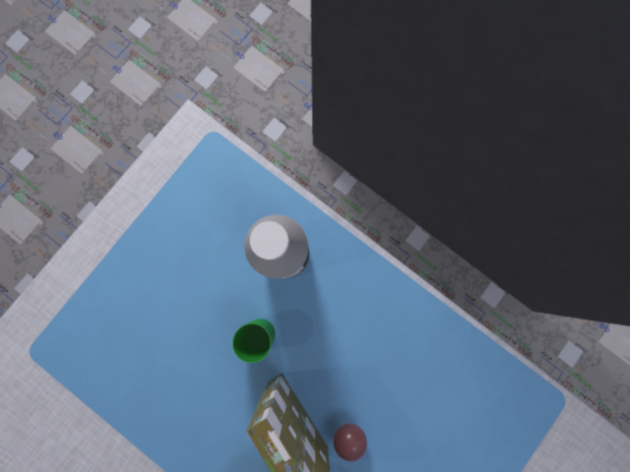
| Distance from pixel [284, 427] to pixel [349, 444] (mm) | 117 |
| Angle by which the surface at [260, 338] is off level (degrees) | 0 |
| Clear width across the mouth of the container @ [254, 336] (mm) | 40 |
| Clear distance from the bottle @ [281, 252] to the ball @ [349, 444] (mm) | 185 |
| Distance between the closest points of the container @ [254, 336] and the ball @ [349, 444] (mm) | 124 |
